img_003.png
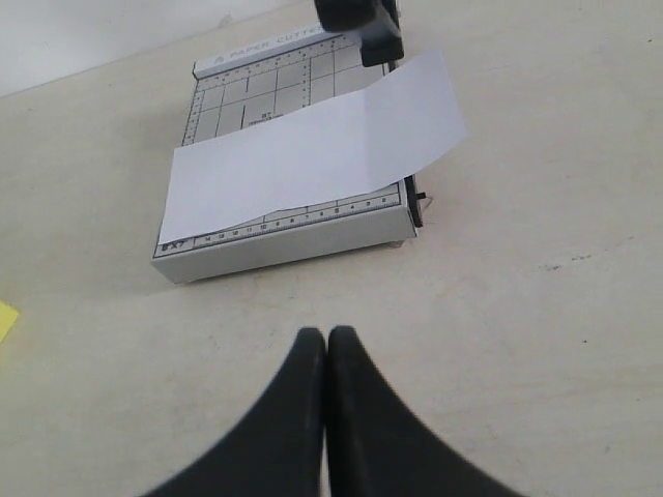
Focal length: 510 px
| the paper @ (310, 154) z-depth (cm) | 36 |
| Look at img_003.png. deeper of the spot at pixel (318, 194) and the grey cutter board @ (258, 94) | grey cutter board @ (258, 94) |
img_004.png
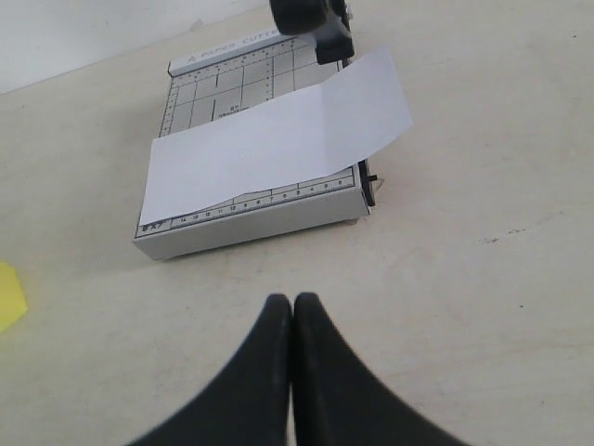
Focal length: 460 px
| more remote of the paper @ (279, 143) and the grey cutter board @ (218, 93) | grey cutter board |
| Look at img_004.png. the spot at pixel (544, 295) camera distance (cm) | 26 |
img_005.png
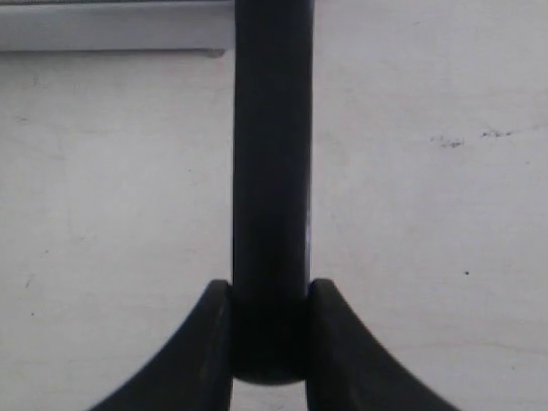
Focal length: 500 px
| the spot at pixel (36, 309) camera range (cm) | 18 |
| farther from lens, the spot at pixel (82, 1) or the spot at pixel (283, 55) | spot at pixel (82, 1) |
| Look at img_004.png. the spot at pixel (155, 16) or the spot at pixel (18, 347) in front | spot at pixel (18, 347) |
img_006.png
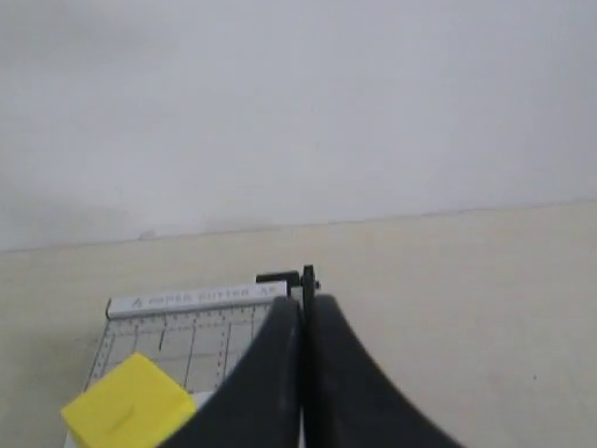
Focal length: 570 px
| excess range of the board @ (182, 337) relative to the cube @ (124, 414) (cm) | 13 |
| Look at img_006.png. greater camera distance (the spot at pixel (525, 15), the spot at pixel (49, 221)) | spot at pixel (49, 221) |
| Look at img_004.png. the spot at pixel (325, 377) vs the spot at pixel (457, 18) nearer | spot at pixel (325, 377) |
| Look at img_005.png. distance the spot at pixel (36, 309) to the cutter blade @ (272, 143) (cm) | 12 |
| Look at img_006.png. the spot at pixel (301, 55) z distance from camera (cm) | 53 |
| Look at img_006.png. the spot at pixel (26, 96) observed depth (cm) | 57 |
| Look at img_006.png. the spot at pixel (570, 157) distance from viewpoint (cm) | 60 |
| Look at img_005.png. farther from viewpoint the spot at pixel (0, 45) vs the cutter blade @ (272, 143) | spot at pixel (0, 45) |
